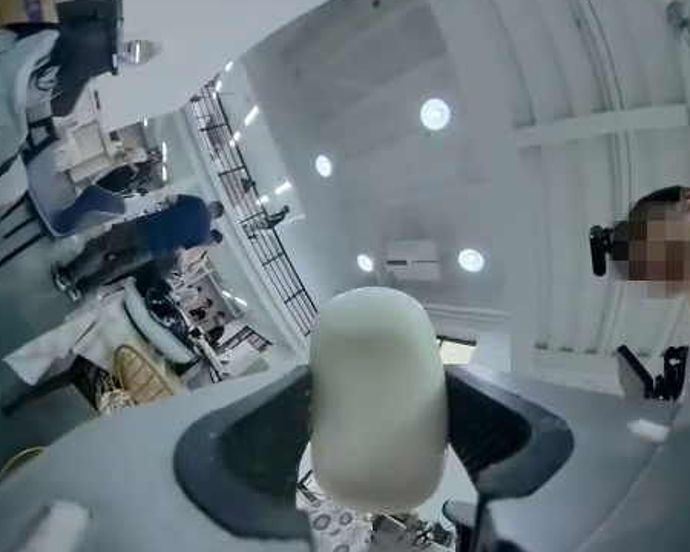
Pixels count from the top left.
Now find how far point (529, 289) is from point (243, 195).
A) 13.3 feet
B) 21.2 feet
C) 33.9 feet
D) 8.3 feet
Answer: B
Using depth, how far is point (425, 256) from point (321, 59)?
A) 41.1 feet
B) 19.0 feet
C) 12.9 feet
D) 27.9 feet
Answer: B
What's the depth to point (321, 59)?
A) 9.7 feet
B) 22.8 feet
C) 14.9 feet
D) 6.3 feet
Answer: C
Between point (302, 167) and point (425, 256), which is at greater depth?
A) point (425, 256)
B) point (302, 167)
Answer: B
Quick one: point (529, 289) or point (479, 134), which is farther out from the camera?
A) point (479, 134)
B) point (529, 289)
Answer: B
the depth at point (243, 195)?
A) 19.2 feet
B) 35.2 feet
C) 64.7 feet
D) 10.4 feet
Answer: A
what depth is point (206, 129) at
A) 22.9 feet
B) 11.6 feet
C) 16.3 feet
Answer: C
